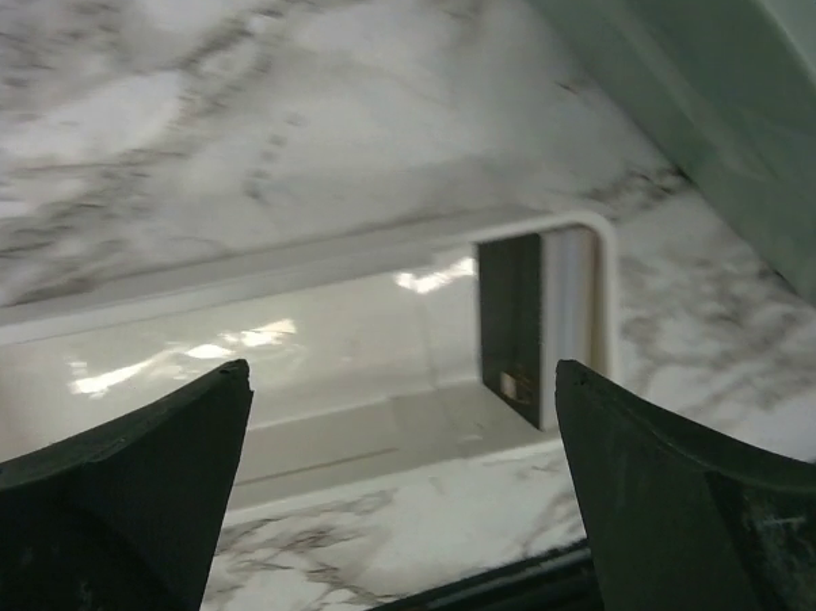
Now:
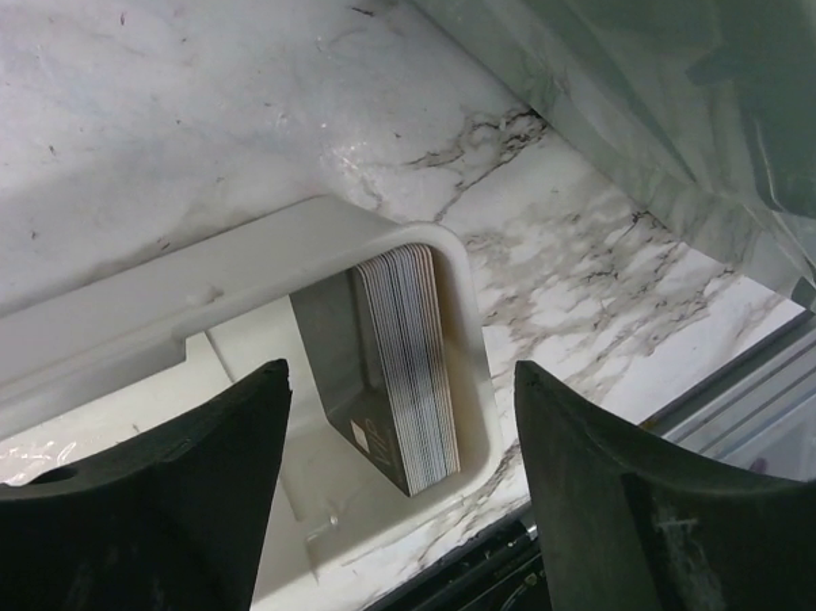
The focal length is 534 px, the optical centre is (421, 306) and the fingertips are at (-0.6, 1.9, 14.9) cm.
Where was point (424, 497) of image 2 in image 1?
[552, 433]
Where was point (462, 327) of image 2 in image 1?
[606, 307]
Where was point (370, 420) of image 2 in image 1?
[522, 367]
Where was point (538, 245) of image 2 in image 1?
[671, 279]
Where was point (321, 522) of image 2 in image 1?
[469, 434]
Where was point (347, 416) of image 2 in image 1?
[498, 372]
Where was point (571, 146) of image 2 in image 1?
[708, 203]
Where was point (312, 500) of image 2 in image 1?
[464, 421]
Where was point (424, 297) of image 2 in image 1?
[581, 274]
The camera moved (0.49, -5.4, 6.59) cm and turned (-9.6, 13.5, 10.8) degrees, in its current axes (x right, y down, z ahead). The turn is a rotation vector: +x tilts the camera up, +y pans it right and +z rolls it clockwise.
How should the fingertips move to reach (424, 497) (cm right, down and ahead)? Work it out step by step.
In image 1: (552, 433)
Lens distortion: small
With the camera's turn undone = (552, 433) rotated by (9.6, -13.5, -10.8) degrees = (435, 325)
Disparity in y = 325 - 497 = -172 px
Pixels from centre = 325 - 306 = 19 px
Depth = (focal length * move down - pixels from centre * move ahead) / disparity = (534 * (-5.4) - 19 * 6.59) / (-172) = (-2883.6 - 125.21) / (-172) = -3008.81 / (-172) = 17.5 cm
Right of the camera = (x - centre x) * depth / focal length = (424 - 421) * 17.5 / 534 = 0.1 cm
Down from the camera = (y - centre y) * depth / focal length = (497 - 306) * 17.5 / 534 = 6.3 cm
Offset = (right, down, depth) - fingertips = (0.1, 6.3, 17.5) - (-0.6, 1.9, 14.9) = (0.7, 4.4, 2.6) cm
Is that point where the fingertips would close? no
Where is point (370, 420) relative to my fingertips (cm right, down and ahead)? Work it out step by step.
In image 1: (522, 367)
Lens distortion: small
With the camera's turn undone = (522, 367) rotated by (9.6, -13.5, -10.8) degrees = (396, 269)
Disparity in y = 269 - 420 = -151 px
Pixels from centre = 269 - 306 = -37 px
Depth = (focal length * move down - pixels from centre * move ahead) / disparity = (534 * (-5.4) - (-37) * 6.59) / (-151) = (-2883.6 - (-243.83)) / (-151) = -2639.77 / (-151) = 17.5 cm
Right of the camera = (x - centre x) * depth / focal length = (370 - 421) * 17.5 / 534 = -1.7 cm
Down from the camera = (y - centre y) * depth / focal length = (420 - 306) * 17.5 / 534 = 3.7 cm
Offset = (right, down, depth) - fingertips = (-1.7, 3.7, 17.5) - (-0.6, 1.9, 14.9) = (-1.1, 1.8, 2.6) cm
Is that point where the fingertips would close? no
